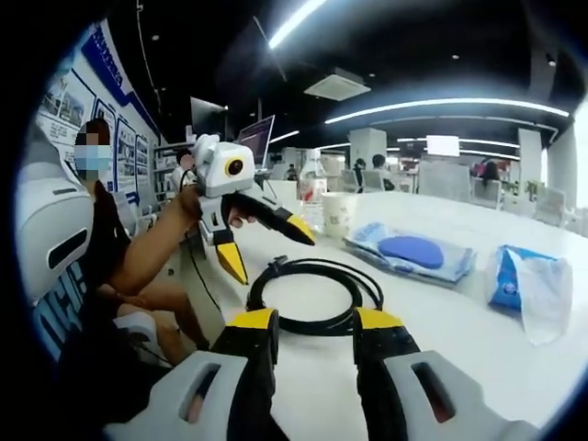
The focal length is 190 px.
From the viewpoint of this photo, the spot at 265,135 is 29.8 in away.
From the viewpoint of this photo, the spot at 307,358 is 4.9 in away.
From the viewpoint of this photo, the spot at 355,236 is 12.8 in away.
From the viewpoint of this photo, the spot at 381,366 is 2.1 in away.
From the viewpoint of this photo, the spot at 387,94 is 127.1 in away.
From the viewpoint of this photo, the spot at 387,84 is 112.1 in away.
